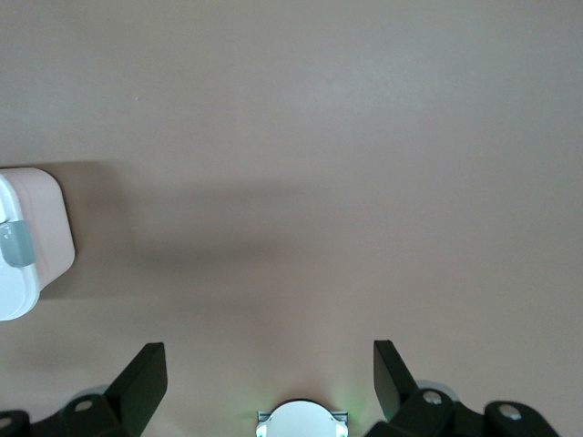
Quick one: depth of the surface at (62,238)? 0.592 m
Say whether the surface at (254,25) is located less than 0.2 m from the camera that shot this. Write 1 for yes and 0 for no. 0
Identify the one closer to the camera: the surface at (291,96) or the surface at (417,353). the surface at (291,96)
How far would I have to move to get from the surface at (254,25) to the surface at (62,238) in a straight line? 0.472 m
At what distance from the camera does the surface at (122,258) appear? 0.647 m
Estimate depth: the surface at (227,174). 0.601 m
